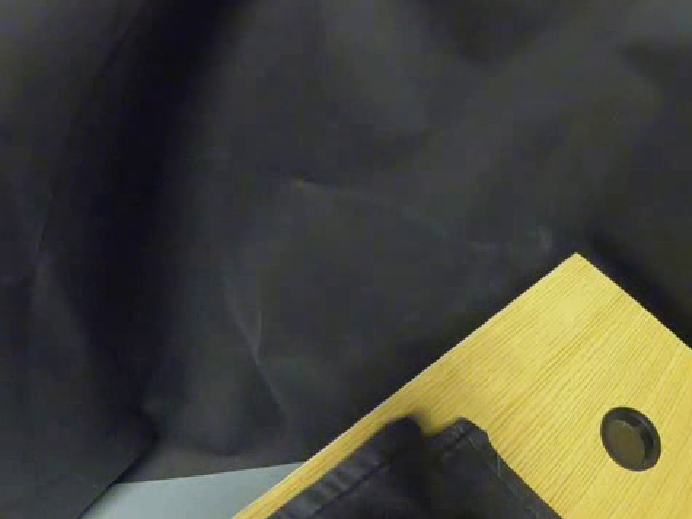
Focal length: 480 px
I want to know how far point (663,229) is from the camera.
Answer:
13.8 inches
What distance separates point (286,270) from the camera?
Answer:
23.3 inches
Camera-to-point (630,60) range?
Answer:
12.6 inches
Which of these is closer to the viewer: point (260,429) or point (133,203)?
Answer:
Point (133,203)
In this picture, how far from the camera is point (278,107)?
Answer:
18.8 inches
How far is point (246,203) from where the picture was taken?
Answer:
21.3 inches
